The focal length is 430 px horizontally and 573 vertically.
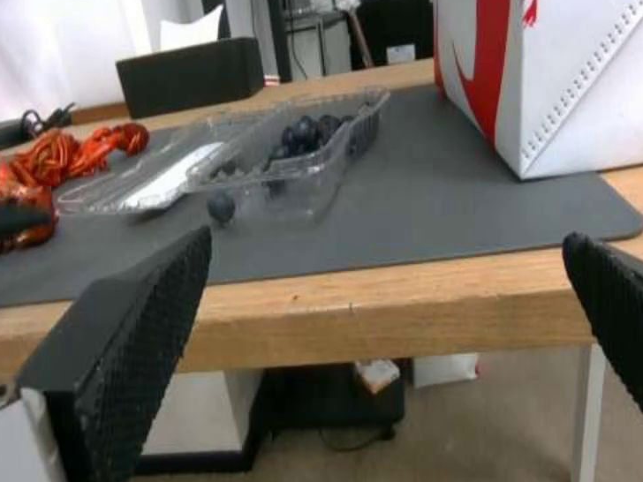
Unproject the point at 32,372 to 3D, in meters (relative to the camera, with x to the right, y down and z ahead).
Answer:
(-0.048, 0.016, 0.074)

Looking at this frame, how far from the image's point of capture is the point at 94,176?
0.468 m

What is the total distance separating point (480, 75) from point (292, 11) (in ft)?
5.498

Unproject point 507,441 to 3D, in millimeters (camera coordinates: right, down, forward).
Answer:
(449, 363, 1002)

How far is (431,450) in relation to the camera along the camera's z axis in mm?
1035

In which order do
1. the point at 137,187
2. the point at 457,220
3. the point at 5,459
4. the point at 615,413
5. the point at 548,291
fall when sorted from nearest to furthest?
the point at 5,459 < the point at 548,291 < the point at 457,220 < the point at 137,187 < the point at 615,413

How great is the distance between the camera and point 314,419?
1.158m

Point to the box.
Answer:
(277, 150)

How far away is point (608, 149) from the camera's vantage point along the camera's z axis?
0.237m

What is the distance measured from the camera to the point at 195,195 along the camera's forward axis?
335mm

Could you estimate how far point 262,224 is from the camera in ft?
0.878

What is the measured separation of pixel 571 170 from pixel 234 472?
3.528 feet

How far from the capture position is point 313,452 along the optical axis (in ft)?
3.660

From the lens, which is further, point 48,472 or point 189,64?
point 189,64

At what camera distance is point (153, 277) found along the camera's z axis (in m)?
0.094

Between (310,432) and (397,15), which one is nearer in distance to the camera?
(310,432)

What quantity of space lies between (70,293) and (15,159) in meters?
0.276

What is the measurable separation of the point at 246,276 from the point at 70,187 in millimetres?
318
